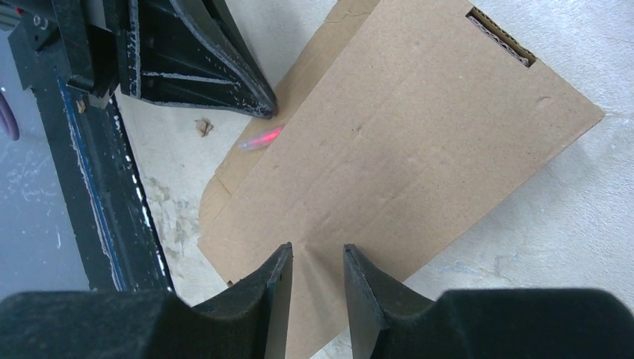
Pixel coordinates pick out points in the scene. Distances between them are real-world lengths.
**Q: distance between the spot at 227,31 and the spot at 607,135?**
194mm

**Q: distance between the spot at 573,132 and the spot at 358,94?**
80mm

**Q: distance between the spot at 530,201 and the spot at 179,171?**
252mm

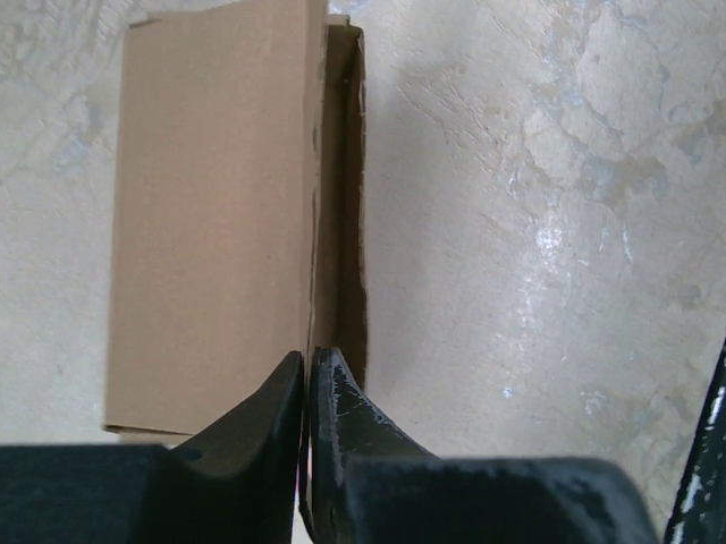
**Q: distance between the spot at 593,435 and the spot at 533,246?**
100mm

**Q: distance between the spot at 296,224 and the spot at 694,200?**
219mm

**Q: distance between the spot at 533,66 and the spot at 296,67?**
149mm

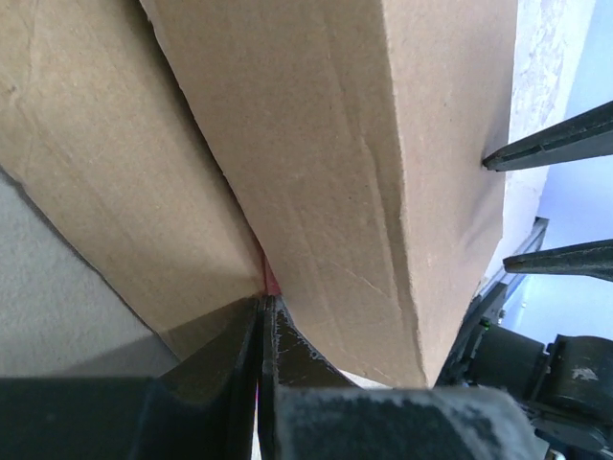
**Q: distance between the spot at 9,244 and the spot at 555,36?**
452mm

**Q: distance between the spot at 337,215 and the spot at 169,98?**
50mm

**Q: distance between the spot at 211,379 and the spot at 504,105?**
131mm

